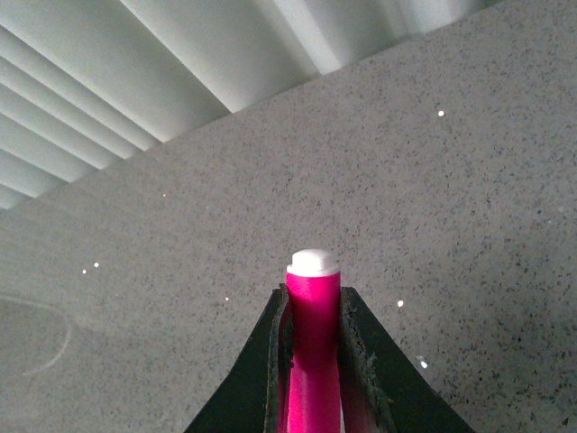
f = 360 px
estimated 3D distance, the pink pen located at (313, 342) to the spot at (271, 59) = 385 millimetres.
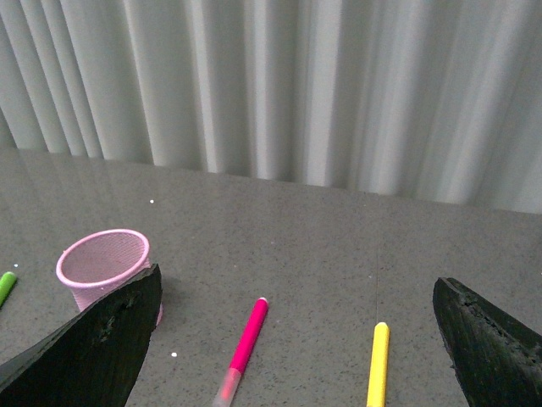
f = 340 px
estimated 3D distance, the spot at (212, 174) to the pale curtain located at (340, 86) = 316 millimetres.
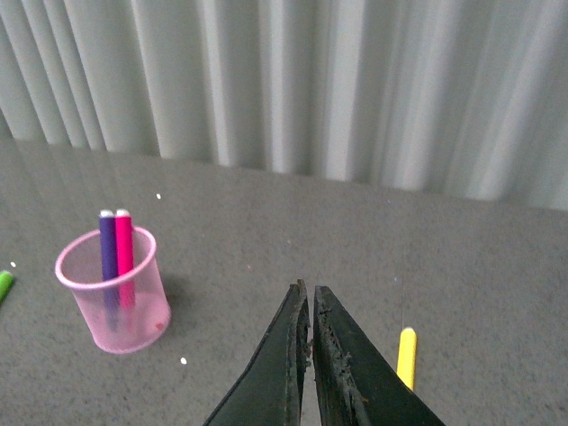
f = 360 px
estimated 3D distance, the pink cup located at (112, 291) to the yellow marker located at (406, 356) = 276 millimetres.
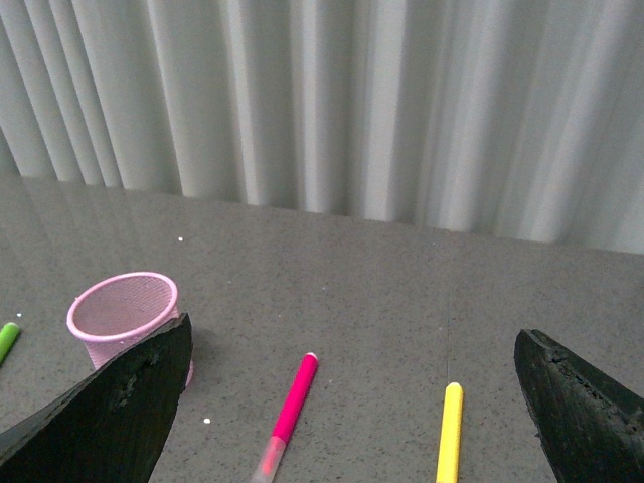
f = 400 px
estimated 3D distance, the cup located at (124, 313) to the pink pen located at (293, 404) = 185 millimetres.
